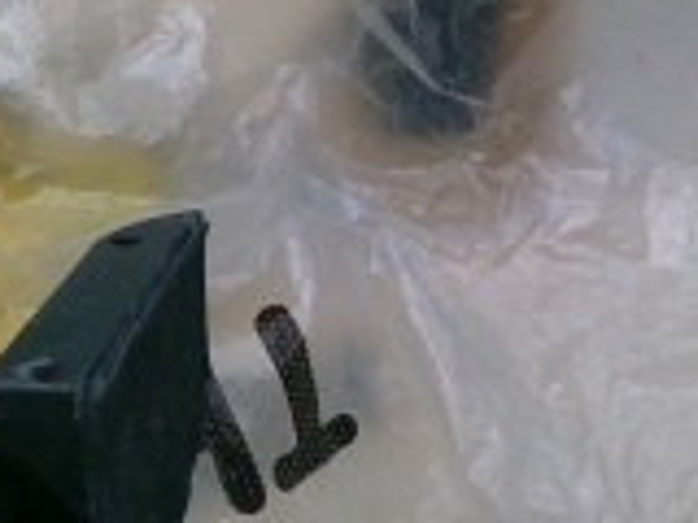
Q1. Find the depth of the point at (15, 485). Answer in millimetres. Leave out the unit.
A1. 69

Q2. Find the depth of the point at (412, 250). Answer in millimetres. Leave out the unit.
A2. 237

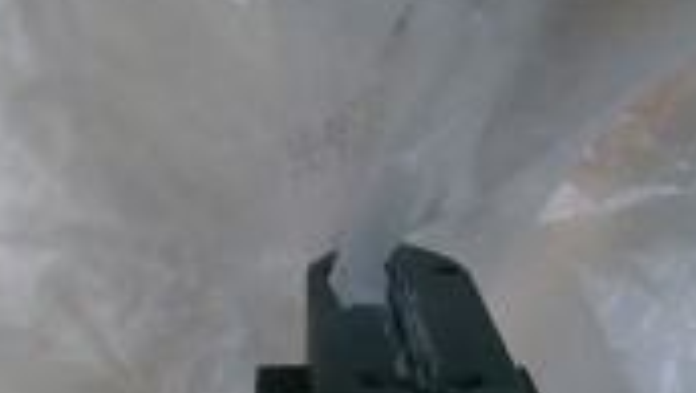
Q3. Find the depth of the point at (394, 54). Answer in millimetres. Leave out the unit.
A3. 124

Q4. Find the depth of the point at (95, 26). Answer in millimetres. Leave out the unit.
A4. 167

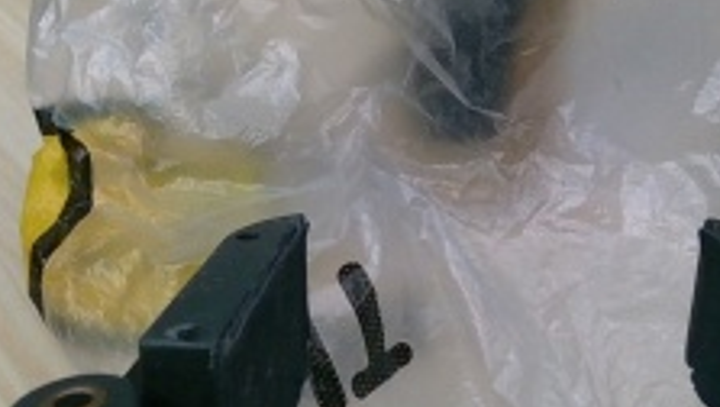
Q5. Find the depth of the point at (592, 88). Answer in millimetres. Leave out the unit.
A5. 244

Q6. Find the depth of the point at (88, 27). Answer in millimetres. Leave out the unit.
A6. 187

